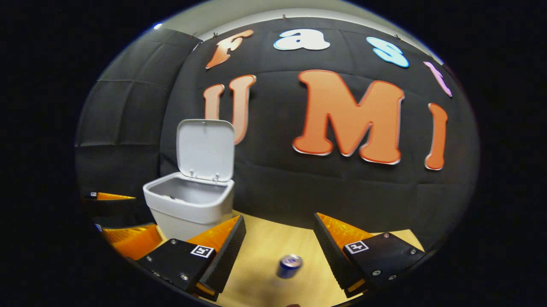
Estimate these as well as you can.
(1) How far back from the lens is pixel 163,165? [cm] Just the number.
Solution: 64.1
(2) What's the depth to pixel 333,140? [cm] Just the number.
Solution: 38.1
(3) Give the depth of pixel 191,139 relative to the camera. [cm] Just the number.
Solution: 36.8
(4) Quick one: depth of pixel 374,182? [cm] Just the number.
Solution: 35.6
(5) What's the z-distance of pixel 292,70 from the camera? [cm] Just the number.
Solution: 37.7
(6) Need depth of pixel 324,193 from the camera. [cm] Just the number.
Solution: 42.7
